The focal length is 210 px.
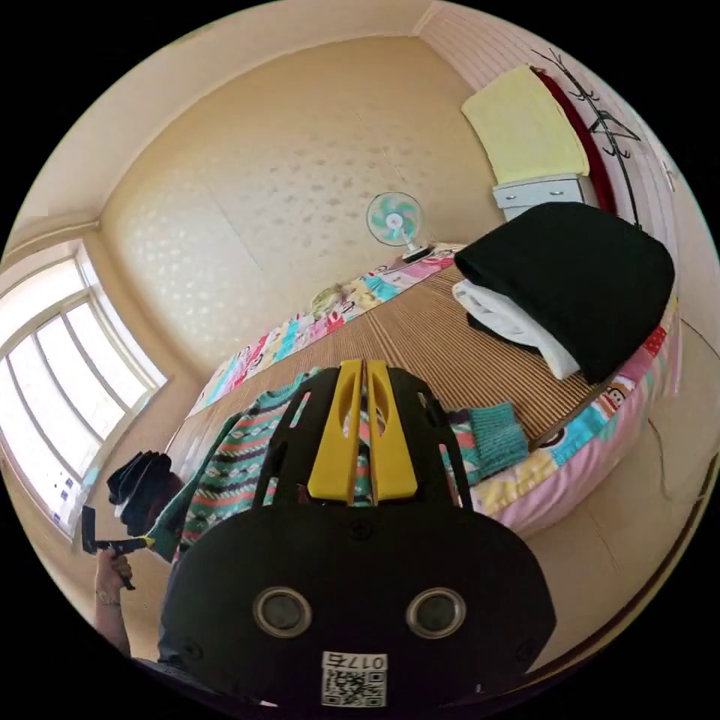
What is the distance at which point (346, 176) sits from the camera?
1.213 metres

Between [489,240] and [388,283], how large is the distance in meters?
0.892

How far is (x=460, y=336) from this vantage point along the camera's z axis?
0.513m

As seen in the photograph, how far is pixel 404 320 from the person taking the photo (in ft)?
2.392

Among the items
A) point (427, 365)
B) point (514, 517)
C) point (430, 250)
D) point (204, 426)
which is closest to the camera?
point (514, 517)

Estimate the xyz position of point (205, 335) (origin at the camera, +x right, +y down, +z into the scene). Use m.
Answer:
(-1.504, -0.298, 1.708)

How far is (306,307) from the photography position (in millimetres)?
1717

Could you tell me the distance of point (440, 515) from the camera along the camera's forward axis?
46 millimetres

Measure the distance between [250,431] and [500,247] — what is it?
802mm

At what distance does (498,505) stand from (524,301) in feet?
0.981

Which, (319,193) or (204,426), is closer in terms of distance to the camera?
(204,426)

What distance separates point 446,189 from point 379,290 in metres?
1.187

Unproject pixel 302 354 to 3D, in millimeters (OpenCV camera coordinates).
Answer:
(-272, -57, 971)

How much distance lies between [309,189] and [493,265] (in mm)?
1616

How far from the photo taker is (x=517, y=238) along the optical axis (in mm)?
284

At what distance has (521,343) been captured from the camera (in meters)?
0.351

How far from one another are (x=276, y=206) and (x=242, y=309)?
2.973 feet

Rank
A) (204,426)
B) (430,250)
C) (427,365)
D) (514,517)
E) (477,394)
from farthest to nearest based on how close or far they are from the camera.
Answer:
(430,250) → (204,426) → (427,365) → (477,394) → (514,517)

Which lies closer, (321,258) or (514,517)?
(514,517)

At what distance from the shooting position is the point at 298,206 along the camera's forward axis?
1.299 m

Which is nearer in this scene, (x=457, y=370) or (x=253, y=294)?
(x=457, y=370)

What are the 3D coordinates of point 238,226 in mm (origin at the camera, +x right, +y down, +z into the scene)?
(-974, -1112, 1296)

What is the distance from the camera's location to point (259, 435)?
568mm
